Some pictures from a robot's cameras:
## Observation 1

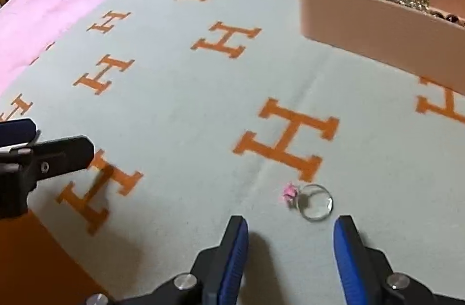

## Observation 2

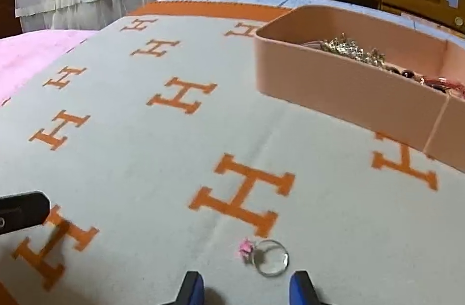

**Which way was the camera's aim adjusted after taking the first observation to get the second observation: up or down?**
Up

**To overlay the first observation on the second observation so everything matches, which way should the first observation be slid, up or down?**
Down

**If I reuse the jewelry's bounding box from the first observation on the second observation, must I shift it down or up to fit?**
Down

